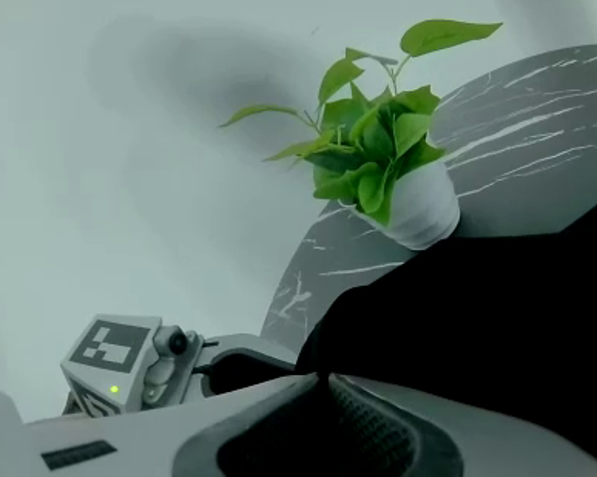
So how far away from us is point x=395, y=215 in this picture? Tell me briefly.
Estimated at 19.0 centimetres.

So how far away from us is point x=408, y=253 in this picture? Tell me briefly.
Estimated at 24.6 centimetres.

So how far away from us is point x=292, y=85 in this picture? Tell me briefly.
Estimated at 47.2 centimetres.

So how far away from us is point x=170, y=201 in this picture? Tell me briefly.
Estimated at 54.1 centimetres.

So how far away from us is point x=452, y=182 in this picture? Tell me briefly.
Estimated at 25.1 centimetres.

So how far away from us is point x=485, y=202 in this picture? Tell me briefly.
Estimated at 19.4 centimetres.

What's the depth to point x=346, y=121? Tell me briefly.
It's roughly 20.0 centimetres from the lens.

